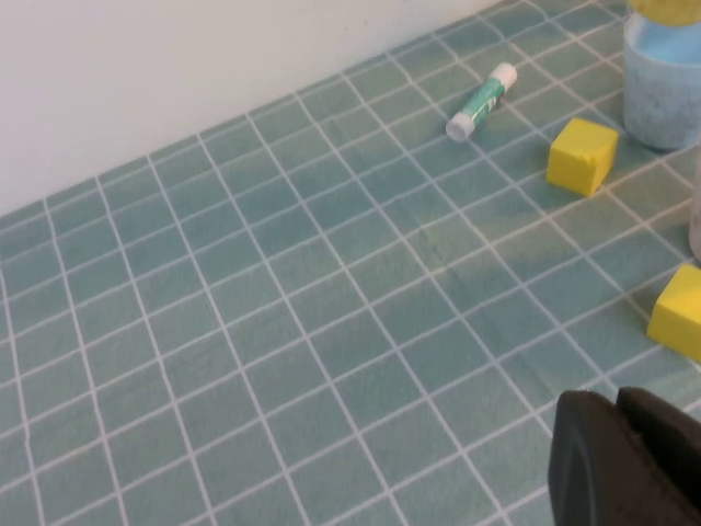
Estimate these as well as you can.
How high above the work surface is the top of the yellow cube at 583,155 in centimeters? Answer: 3.7
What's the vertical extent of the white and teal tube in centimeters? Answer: 1.8
